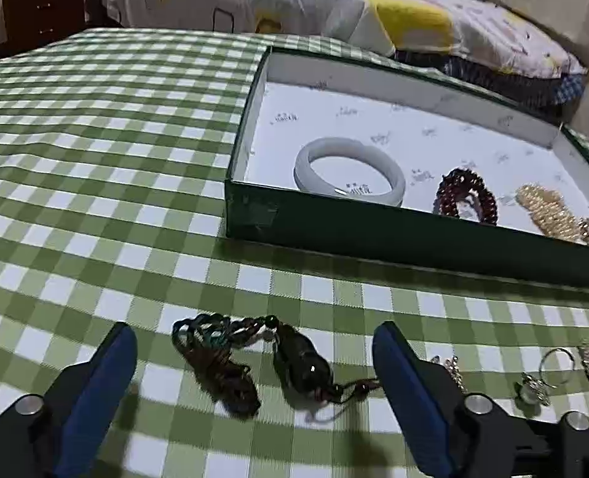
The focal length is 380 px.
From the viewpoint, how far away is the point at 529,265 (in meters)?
0.187

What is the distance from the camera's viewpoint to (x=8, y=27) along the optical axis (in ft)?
4.184

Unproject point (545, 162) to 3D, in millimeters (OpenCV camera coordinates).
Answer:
(259, -75, 321)

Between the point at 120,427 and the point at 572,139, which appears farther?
the point at 572,139

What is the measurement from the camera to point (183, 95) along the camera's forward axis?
28.6 cm

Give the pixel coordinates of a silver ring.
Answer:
[541,378]

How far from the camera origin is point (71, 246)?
0.161 m

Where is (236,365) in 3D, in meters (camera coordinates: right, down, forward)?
(-0.020, 0.045, 0.129)

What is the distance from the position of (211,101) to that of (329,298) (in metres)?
0.196

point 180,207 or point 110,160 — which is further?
point 110,160

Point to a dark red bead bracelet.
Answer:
[465, 203]

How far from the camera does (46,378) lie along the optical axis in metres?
0.115

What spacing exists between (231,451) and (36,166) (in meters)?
0.204

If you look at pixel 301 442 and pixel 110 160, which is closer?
pixel 301 442

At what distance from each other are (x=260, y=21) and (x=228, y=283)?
2.180ft

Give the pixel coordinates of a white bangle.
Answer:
(348, 169)

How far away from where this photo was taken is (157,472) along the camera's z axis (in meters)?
0.103

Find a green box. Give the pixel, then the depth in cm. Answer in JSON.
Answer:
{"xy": [433, 253], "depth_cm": 18.3}

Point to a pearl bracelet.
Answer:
[550,216]

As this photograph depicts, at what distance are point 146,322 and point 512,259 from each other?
186 millimetres

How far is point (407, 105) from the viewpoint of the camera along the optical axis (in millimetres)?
332

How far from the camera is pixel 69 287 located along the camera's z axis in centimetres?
14.5
